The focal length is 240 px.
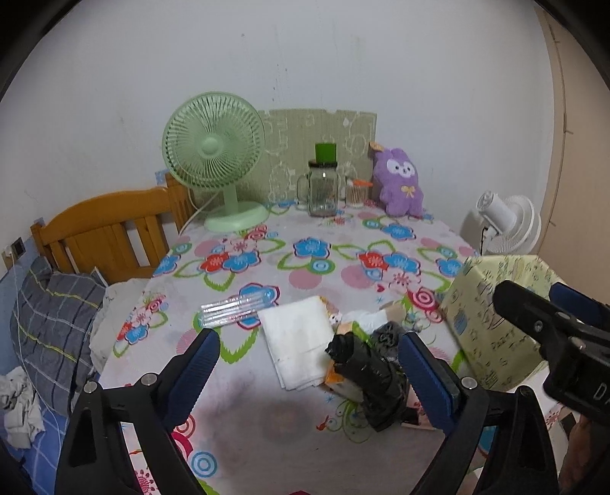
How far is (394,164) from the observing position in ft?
1.914

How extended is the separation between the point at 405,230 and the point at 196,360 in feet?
1.753

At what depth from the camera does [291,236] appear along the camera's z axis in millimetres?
500

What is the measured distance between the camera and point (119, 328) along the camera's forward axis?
1.193 ft

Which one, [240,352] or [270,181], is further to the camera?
[270,181]

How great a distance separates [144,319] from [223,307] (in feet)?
0.469

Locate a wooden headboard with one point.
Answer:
[102,232]

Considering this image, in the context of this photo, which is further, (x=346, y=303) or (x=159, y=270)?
(x=159, y=270)

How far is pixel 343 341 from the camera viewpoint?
17.2 centimetres

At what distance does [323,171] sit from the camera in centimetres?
52.5

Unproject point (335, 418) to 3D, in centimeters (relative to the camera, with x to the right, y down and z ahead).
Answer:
(2.7, 14.8, 19.1)

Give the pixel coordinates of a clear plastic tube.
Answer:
(238,306)

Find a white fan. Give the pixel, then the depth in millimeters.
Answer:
[503, 228], 617 millimeters

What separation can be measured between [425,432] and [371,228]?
1.455ft

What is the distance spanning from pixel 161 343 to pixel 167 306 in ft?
0.248

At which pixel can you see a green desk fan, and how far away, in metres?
(214, 152), 0.384 metres

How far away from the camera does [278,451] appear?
0.535ft

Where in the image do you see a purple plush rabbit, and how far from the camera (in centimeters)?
[398,182], 57.2 centimeters

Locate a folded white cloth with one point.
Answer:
(293, 327)

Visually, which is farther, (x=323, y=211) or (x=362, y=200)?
(x=362, y=200)

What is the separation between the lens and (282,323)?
9.05 inches

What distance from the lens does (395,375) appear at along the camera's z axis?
0.560 ft

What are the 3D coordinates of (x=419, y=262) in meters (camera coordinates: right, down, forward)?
(0.212, -0.006, 0.410)
